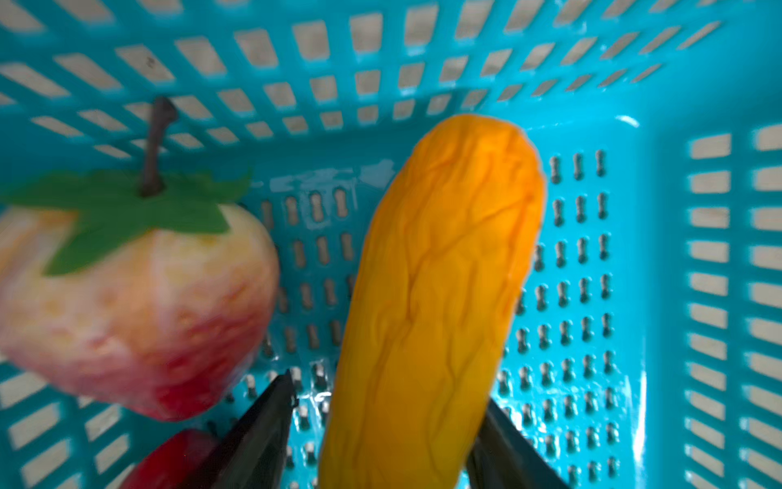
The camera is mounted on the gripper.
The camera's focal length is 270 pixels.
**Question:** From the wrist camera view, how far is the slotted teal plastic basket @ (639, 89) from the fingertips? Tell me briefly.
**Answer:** That's about 12.9 centimeters.

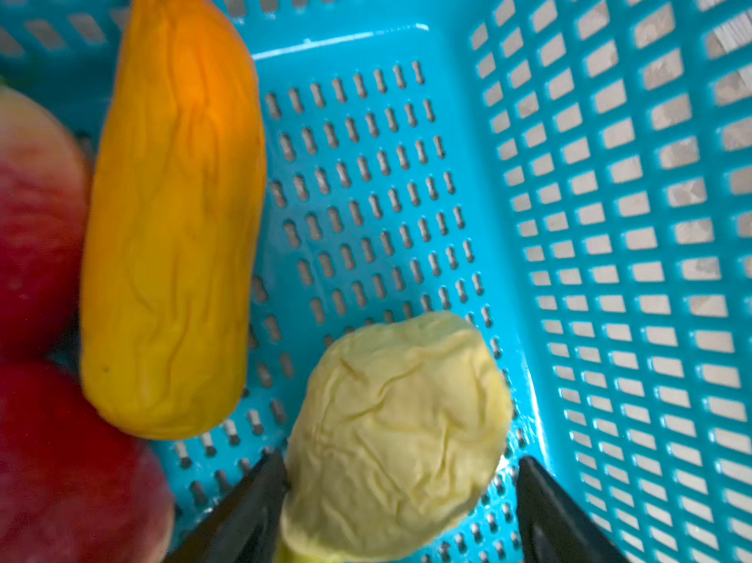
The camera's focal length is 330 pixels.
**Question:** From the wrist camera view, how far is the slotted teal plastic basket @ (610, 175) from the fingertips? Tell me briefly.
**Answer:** That's about 11.1 centimeters.

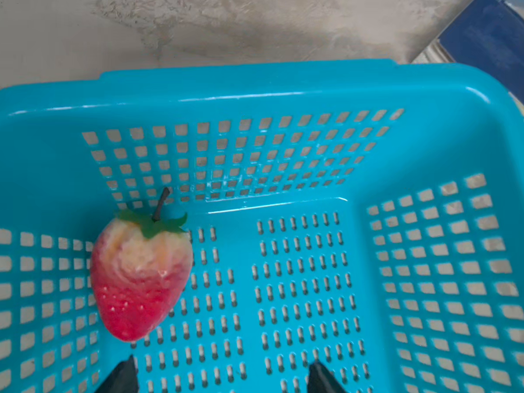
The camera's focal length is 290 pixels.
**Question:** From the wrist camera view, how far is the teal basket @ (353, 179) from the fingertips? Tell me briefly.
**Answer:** That's about 16.9 centimeters.

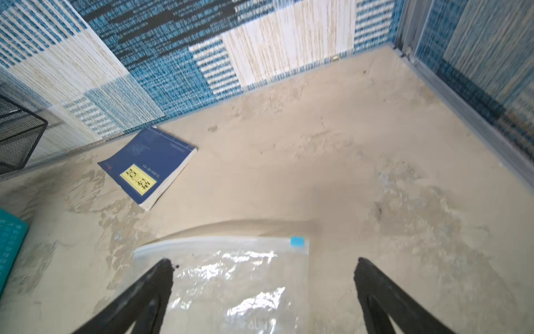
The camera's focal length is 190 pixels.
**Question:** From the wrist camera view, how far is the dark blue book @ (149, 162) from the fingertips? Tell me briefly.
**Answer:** That's about 35.6 centimeters.

